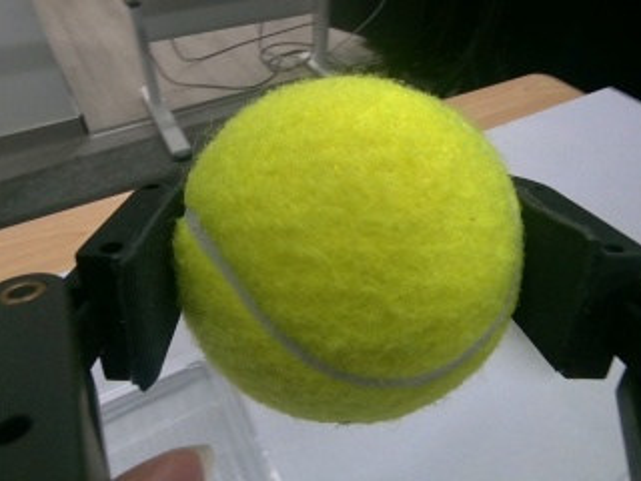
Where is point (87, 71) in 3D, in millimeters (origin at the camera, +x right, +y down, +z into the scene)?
(-1099, -797, 2011)

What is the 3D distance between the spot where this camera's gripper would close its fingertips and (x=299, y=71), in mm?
2151

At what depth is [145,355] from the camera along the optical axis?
8.1cm

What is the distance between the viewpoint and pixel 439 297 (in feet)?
0.24

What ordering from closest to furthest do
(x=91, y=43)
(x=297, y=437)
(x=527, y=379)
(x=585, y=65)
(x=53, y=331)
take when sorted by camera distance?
(x=53, y=331) → (x=297, y=437) → (x=527, y=379) → (x=585, y=65) → (x=91, y=43)

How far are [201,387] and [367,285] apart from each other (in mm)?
229

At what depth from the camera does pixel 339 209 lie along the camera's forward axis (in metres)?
0.07

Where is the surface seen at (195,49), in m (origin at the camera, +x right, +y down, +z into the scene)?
(-0.646, -0.986, 2.220)

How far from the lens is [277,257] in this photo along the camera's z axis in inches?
2.90

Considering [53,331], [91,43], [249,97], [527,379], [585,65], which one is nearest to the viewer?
[53,331]

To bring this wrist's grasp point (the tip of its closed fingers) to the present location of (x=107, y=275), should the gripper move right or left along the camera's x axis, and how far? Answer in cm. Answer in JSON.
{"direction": "left", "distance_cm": 3.9}

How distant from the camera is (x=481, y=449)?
0.25 m

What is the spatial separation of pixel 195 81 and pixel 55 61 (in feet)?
2.02

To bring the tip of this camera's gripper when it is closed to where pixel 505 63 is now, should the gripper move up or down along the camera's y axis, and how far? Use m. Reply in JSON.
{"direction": "up", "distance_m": 0.618}

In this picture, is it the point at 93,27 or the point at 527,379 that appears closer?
the point at 527,379

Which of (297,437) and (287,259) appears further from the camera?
(297,437)

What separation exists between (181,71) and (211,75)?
0.15 meters

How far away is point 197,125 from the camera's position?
1.73 meters

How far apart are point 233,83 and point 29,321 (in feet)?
6.86

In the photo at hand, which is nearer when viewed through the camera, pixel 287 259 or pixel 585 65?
pixel 287 259

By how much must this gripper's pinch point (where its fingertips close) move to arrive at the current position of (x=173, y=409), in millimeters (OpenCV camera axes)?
(-90, 106, 149)

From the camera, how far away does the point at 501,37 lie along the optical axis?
1.50 metres

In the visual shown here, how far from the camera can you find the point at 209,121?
1760 mm

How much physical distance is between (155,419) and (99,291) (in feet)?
0.69

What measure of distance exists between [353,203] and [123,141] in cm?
176.7

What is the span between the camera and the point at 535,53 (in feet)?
4.77

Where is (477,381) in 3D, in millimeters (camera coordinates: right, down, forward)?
(102, 91, 282)
